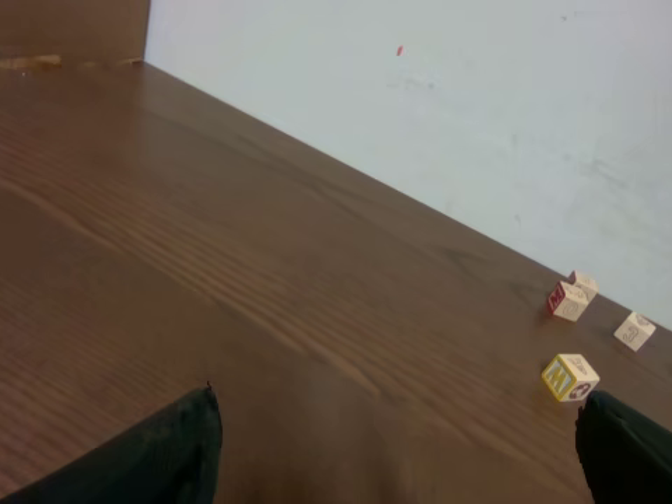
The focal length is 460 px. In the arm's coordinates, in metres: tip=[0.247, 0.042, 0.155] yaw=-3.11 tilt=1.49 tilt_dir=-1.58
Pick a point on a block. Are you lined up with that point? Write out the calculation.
Block: at (570, 377)
Spot straight below the gripper: below the picture
Offset right in the picture ≈ 0.219 m
Offset up in the picture ≈ 0.216 m
Picture right, in the arm's axes = (cos(yaw), sin(yaw)) = (cos(-3.11), sin(-3.11)) = (-1.000, -0.032)
Picture up, in the arm's axes = (-sin(yaw), cos(yaw)) = (0.032, -1.000)
Move = offset right · picture right + offset up · picture up = 0.219 · (-1.000, -0.032) + 0.216 · (0.032, -1.000) = (-0.212, -0.223) m
New position = tip + move = (0.247, 0.042) + (-0.212, -0.223) = (0.035, -0.181) m
Length of the move = √((-0.212)² + (-0.223)²) = 0.308 m
Lined up (within 0.02 m)? 0.308 ≥ 0.02, so no
